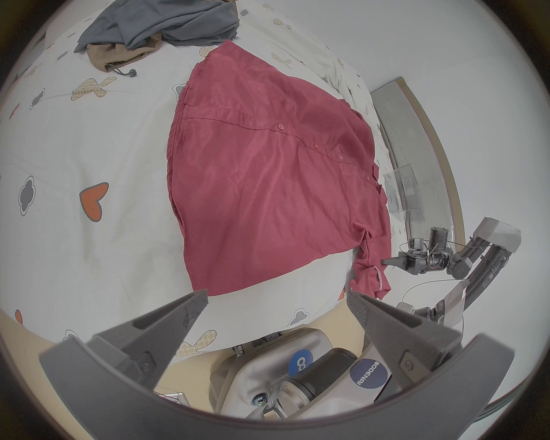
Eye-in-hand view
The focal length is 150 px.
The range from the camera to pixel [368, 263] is 12 inches.
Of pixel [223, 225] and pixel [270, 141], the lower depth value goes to pixel [223, 225].
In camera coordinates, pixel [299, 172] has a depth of 10 inches.
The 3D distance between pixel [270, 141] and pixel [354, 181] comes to 11 inches.
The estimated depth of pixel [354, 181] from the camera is 15 inches.
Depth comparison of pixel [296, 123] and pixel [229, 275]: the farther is pixel [296, 123].
